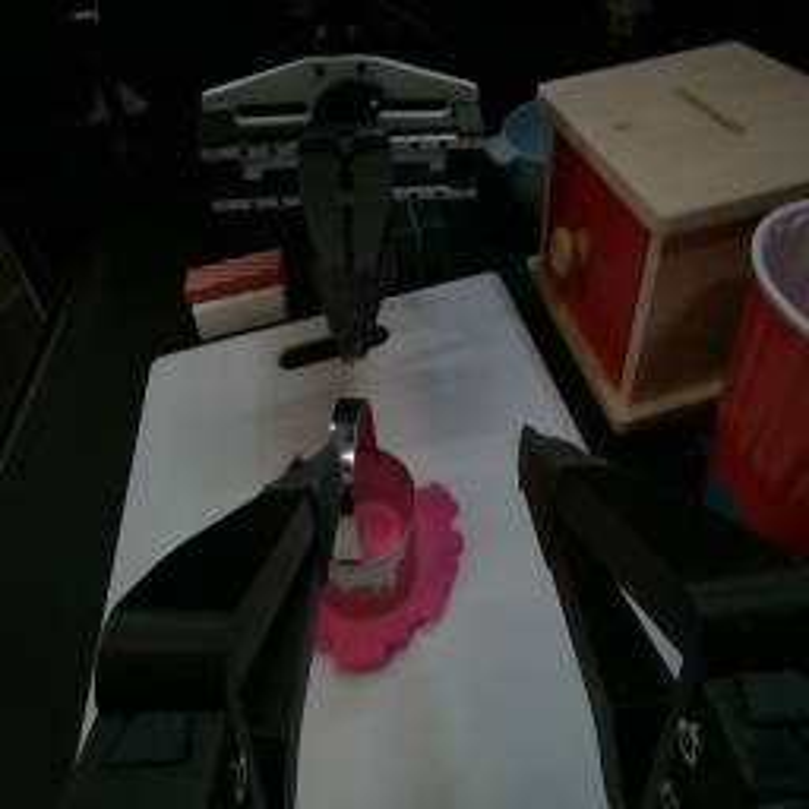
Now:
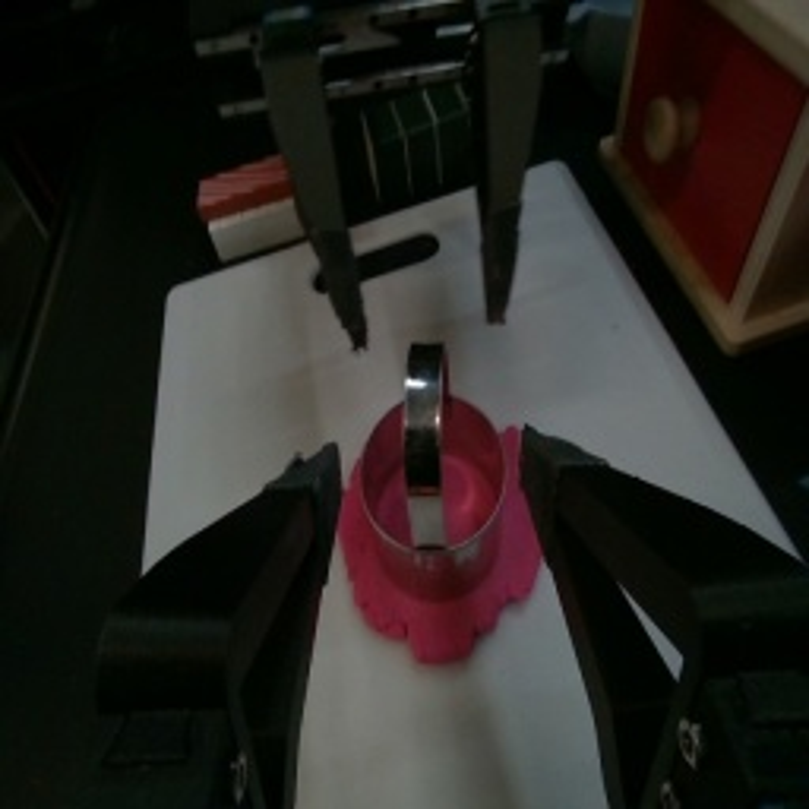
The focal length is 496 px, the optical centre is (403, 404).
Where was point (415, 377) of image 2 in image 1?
[338, 422]
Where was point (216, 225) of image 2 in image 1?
[199, 308]
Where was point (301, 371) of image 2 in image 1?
[263, 432]
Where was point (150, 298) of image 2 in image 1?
[135, 365]
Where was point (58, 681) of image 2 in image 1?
[22, 683]
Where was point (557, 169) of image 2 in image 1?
[492, 278]
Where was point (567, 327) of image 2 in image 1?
[490, 406]
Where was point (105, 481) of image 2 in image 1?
[82, 516]
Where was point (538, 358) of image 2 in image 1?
[464, 430]
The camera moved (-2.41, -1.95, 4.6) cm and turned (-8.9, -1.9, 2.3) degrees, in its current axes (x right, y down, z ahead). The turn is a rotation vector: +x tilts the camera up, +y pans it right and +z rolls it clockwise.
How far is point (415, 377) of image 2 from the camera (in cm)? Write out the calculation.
Same point in image 1: (338, 422)
Lens distortion: small
Without the rotation = (338, 422) rotated by (8.9, 1.9, -2.3) degrees = (354, 347)
Shift in x = 354 − 415 = -61 px
Pixels from centre = 354 − 403 = -49 px
Depth = (focal length × move right − pixels from centre × move ahead) / shift = (496 × (-2.41) − (-49) × 4.6) / (-61) = (-1195.36 − (-225.4)) / (-61) = -969.96 / (-61) = 15.9 cm
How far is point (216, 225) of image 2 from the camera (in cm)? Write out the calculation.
Same point in image 1: (199, 308)
Lens distortion: small, but non-square pixels can throw off triangulation
Depth ≈ 32.0 cm
